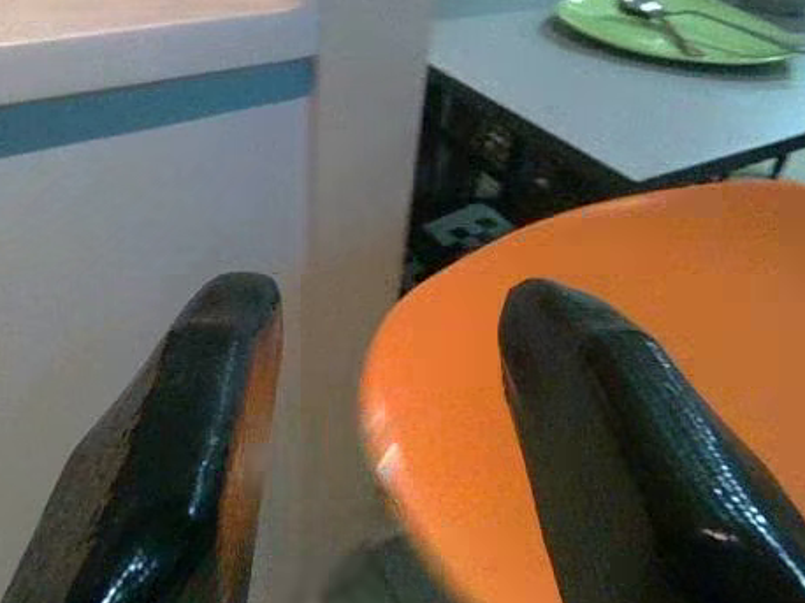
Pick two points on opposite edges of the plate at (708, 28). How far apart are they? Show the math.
Physical size ≈ 25.8 cm
Edges: (556, 7), (798, 41)
Size in the image = √((798 - 556)² + (41 - 7)²) = 244 px
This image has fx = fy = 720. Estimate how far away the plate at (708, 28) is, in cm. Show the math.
Depth = focal length · physical size / size in the image = 720 · 25.8 / 244 = 76.1 cm
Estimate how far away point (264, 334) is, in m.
0.085
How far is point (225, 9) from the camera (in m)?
0.466
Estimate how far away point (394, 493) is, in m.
0.275
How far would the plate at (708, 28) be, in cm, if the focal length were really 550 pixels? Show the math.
Depth = focal length · physical size / size in the image = 550 · 25.8 / 244 = 58.2 cm
